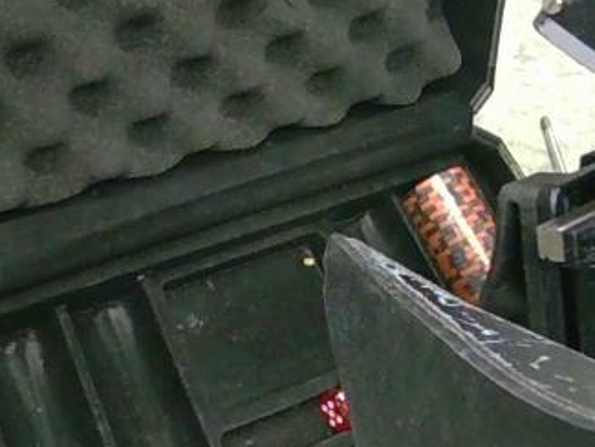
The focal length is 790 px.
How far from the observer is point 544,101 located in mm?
564

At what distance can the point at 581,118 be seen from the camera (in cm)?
56.9

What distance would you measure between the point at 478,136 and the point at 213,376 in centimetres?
19.8

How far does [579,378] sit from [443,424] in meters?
0.018

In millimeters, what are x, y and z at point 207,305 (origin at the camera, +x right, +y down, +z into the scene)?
(-47, 41, 406)

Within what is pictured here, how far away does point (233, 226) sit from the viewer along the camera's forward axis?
394 mm

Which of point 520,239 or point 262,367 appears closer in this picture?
point 520,239

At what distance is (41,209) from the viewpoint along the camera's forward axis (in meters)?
0.343

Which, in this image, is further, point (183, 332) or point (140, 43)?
point (183, 332)

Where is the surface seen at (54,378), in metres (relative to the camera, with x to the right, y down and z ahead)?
(-0.112, 0.071, 0.355)

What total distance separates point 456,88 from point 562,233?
0.249 m

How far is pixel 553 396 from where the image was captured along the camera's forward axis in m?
0.084

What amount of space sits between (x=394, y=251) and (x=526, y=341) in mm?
352

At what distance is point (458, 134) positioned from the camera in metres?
0.449

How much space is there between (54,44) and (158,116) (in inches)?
2.52

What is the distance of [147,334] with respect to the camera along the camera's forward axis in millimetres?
377

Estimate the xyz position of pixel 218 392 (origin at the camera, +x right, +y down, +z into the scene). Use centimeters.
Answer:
(-4.0, 8.1, 39.0)

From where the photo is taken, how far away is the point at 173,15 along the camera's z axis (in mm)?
342

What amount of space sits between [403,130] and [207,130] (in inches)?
4.28

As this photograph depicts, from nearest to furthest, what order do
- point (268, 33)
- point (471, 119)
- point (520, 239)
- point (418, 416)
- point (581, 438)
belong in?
point (581, 438), point (418, 416), point (520, 239), point (268, 33), point (471, 119)

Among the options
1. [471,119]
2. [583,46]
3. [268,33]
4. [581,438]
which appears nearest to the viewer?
[581,438]

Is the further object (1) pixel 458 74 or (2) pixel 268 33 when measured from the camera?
(1) pixel 458 74

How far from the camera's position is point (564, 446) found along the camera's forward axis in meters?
0.076
